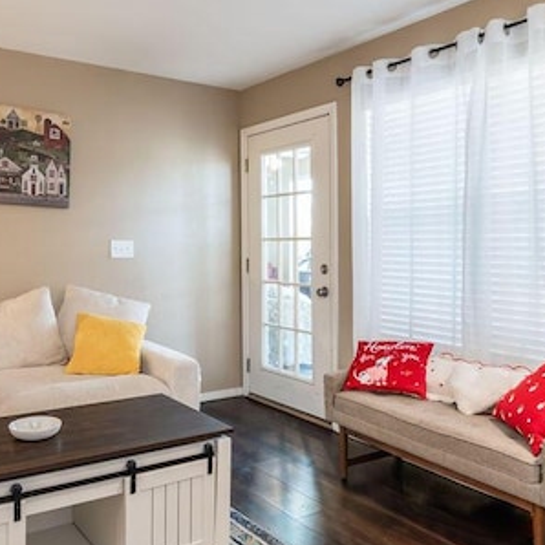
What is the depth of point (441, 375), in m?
2.786
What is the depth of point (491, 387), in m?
2.572
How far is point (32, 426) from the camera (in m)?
2.055
